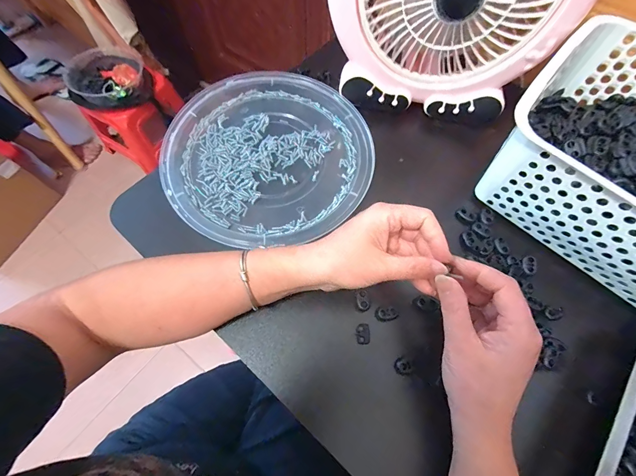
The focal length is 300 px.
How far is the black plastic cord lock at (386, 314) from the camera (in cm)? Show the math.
Edge pixels: (374, 314), (398, 314)
Physical size ≈ 2.4 cm
Size in the image = 398 − 374 = 24 px
Depth = focal length × physical size ÷ size in the image = 300 × 2.4 ÷ 24 = 30.0 cm
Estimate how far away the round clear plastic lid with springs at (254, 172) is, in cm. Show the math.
Edge pixels: (159, 160), (375, 160)
Physical size ≈ 25.9 cm
Size in the image = 375 − 159 = 216 px
Depth = focal length × physical size ÷ size in the image = 300 × 25.9 ÷ 216 = 36.0 cm
